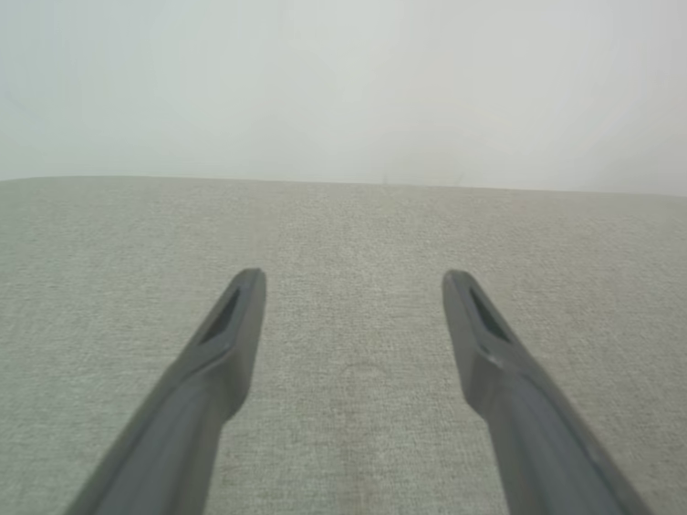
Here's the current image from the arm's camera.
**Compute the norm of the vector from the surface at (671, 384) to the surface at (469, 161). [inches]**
17.4

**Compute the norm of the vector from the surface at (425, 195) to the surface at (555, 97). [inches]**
12.0

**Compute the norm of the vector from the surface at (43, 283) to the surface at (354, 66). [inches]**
16.7

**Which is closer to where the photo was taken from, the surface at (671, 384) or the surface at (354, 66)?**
surface at (671, 384)

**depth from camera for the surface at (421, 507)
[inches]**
6.7

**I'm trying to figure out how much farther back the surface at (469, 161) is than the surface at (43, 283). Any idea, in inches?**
14.1

